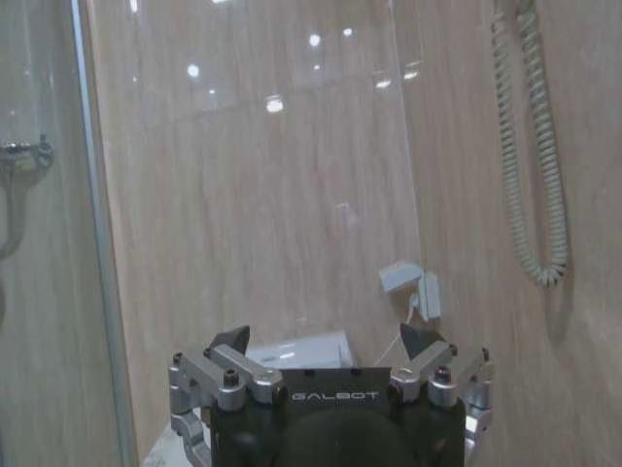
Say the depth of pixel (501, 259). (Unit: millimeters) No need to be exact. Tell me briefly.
Approximately 478 mm.

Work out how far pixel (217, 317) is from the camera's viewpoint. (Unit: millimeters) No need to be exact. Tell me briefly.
Approximately 1020 mm.

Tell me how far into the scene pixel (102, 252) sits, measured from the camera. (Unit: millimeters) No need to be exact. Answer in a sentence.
Pixel (102, 252) sits about 1036 mm away.

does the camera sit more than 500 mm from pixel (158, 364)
yes

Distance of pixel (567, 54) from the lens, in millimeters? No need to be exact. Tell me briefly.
Depth: 306 mm.

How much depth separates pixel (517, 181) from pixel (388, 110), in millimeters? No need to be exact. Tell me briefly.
Looks like 588 mm.

